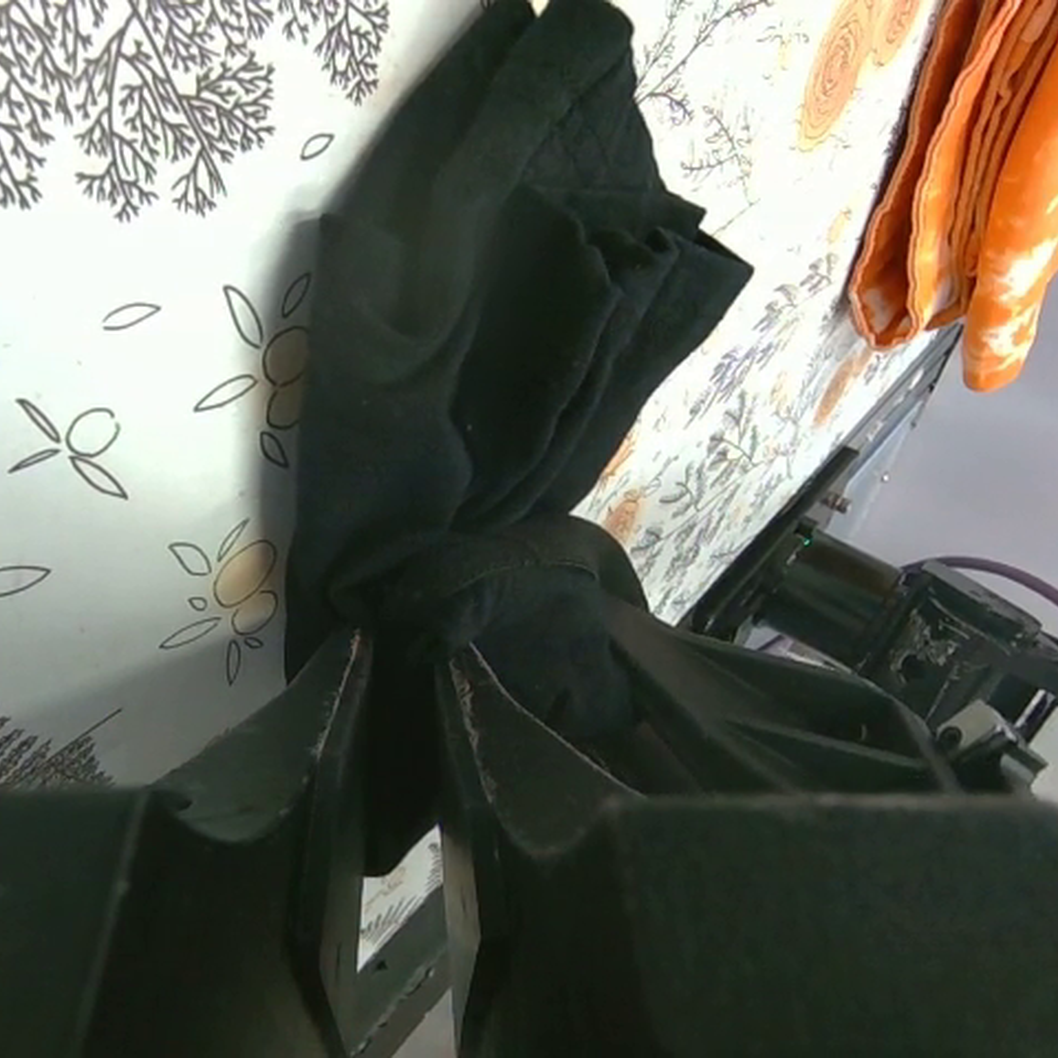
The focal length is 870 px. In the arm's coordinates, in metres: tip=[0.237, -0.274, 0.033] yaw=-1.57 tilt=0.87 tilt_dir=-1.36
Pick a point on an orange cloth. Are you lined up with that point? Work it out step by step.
Orange cloth: pixel (1021, 111)
Going straight down, the gripper lands at: (321, 589)
Offset right in the image ≈ 0.297 m
Offset up in the image ≈ 0.031 m
Image right, in the arm's axes = (cos(yaw), sin(yaw)) = (cos(-1.57), sin(-1.57)) = (0.001, -1.000)
Image up, in the arm's axes = (-sin(yaw), cos(yaw)) = (1.000, 0.001)
Move = offset right · image right + offset up · image up = 0.297 · (0.001, -1.000) + 0.031 · (1.000, 0.001) = (0.031, -0.297) m
Goal = tip + move = (0.237, -0.274) + (0.031, -0.297) = (0.268, -0.571) m
Length of the move = √(0.031² + (-0.297)²) = 0.299 m
Lined up (within 0.02 m)? 0.299 ≥ 0.02, so no
